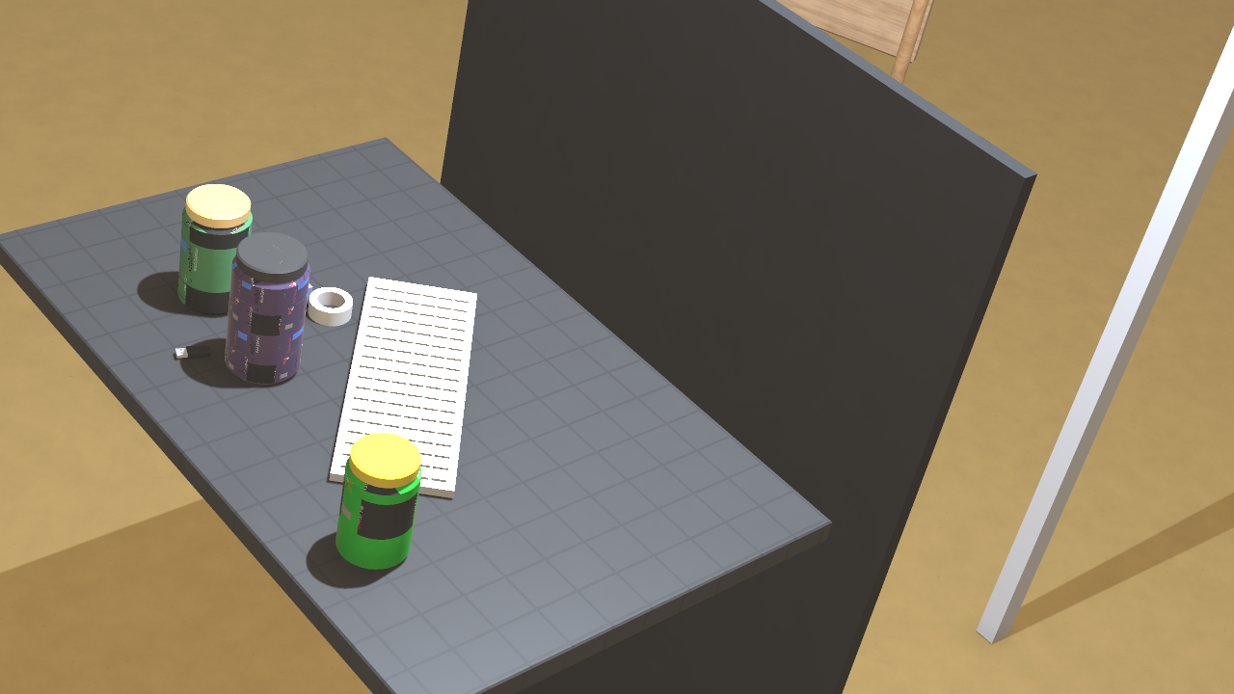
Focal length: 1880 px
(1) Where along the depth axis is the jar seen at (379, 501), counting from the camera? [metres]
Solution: 1.80
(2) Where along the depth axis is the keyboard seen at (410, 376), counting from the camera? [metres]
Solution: 2.09
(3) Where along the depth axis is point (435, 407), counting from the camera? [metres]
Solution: 2.05
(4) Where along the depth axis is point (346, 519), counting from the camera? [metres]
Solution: 1.83
